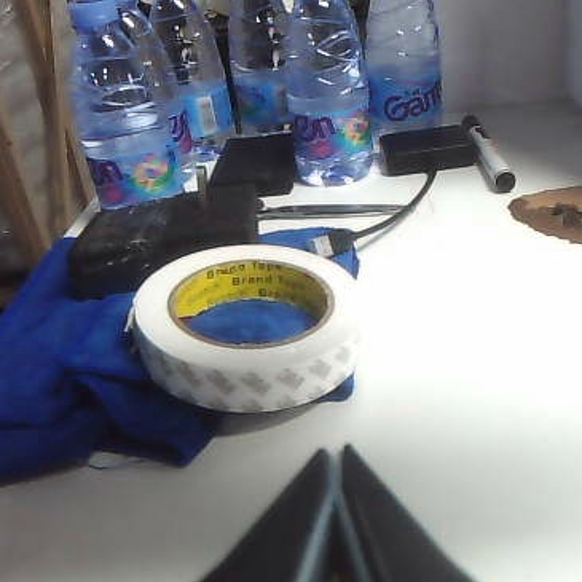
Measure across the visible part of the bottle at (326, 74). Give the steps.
Actual span ≈ 5.8 cm
Edge pixels: (288, 77), (363, 72)
Apparent span = √((363 − 288)² + (77 − 72)²) = 75 px
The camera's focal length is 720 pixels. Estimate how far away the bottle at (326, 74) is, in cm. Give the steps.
Distance from the camera = focal length × actual span / apparent span = 720 × 5.8 / 75 = 55.7 cm
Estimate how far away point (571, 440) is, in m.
0.325
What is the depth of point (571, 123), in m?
0.638
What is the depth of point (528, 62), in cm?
68.3
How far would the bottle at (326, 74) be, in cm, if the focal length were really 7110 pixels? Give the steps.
Distance from the camera = focal length × actual span / apparent span = 7110 × 5.8 / 75 = 549.8 cm
